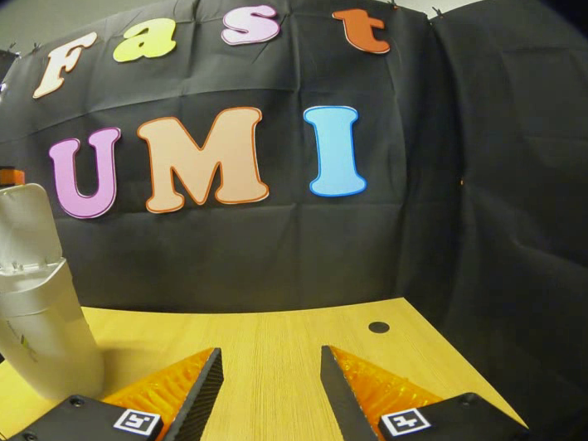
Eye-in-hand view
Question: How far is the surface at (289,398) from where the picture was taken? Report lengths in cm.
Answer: approx. 38cm

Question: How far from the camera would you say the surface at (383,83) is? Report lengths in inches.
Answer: approx. 30in

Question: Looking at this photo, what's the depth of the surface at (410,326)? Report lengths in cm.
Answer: approx. 61cm

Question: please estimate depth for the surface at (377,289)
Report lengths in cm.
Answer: approx. 80cm

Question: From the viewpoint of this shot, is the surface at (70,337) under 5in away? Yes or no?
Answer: no

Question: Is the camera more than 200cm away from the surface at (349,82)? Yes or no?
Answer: no

